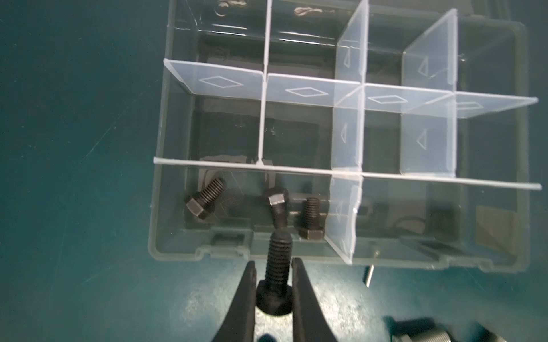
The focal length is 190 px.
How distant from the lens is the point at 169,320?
0.597ft

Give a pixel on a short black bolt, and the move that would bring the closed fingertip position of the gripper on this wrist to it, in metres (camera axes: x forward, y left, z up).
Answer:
(278, 257), offset (-0.009, -0.004, 0.013)

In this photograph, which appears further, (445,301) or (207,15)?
(445,301)

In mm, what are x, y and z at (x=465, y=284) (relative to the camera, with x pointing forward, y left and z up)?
(204, -207, -118)

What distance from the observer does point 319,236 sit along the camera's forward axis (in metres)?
0.170

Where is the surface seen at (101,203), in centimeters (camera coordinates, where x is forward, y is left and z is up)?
(18.2, 16.0, -3.3)

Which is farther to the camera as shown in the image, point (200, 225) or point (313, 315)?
point (200, 225)

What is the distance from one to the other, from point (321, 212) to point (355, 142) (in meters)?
0.077

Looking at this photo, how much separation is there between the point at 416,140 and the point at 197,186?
0.206 m

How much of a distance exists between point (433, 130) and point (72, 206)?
1.068ft

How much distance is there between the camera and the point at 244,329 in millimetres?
63

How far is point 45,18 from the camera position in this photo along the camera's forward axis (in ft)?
0.606

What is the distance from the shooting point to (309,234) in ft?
0.554

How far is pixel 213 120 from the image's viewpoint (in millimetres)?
189

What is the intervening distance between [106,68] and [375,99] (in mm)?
254

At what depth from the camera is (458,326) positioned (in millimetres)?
201

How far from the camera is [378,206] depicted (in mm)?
196

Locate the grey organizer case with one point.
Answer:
(165,251)

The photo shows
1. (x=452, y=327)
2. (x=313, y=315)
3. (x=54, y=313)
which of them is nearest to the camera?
(x=313, y=315)
